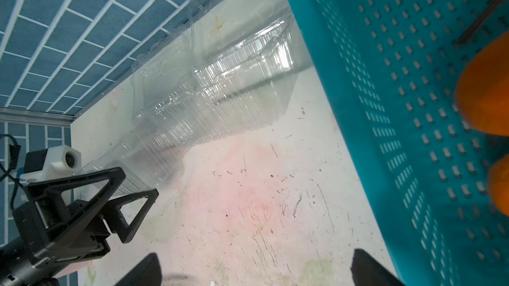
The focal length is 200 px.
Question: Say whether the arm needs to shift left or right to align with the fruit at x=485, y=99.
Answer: Right, that's it.

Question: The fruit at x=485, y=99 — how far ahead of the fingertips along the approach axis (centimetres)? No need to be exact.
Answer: 6 centimetres along the approach axis.

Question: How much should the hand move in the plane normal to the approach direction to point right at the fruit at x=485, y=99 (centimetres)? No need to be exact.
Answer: It's 14 centimetres to the right and 6 centimetres up.

